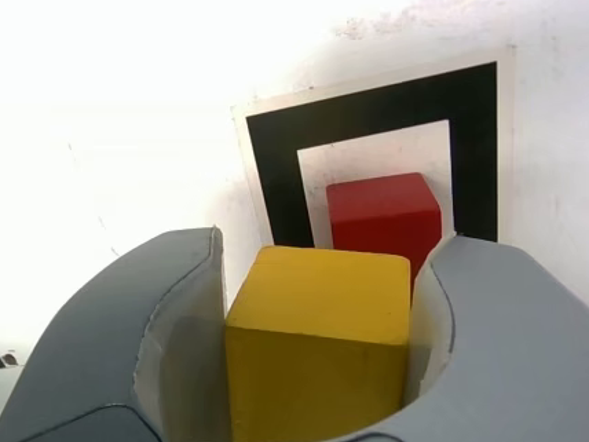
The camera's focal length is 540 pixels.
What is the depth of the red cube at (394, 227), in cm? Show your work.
Real span ≈ 4.0 cm
Opposite edges: (332, 236), (441, 222)
Apparent span = √((441 − 332)² + (236 − 222)²) = 110 px
Depth = focal length × real span ÷ apparent span = 540 × 4.0 ÷ 110 = 19.6 cm
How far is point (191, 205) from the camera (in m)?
0.25
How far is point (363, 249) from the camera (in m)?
0.20
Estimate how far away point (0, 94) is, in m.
0.23
